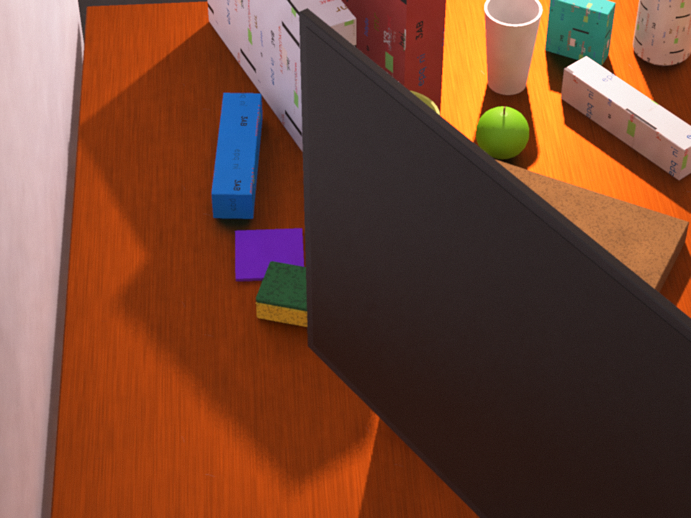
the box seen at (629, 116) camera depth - 1.91 metres
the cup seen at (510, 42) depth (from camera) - 1.93 metres
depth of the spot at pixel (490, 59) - 1.97 metres
